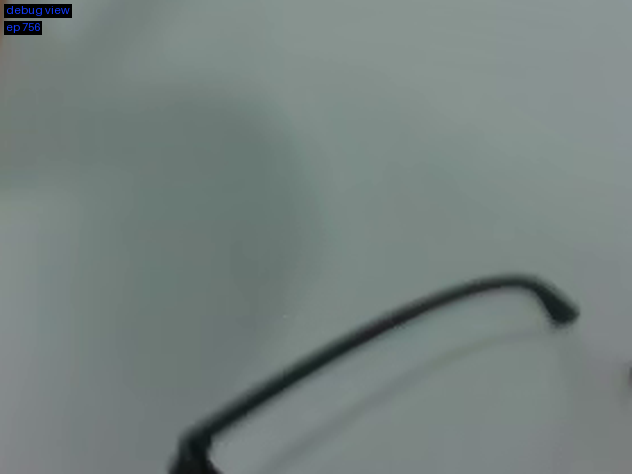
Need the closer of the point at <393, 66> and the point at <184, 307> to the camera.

point at <184, 307>

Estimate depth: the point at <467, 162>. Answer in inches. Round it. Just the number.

16

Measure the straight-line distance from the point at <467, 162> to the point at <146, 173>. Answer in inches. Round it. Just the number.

4

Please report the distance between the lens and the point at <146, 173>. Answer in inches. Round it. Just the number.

14

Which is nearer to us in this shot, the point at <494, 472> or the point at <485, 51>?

point at <494, 472>

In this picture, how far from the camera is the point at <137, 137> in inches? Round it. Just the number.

14

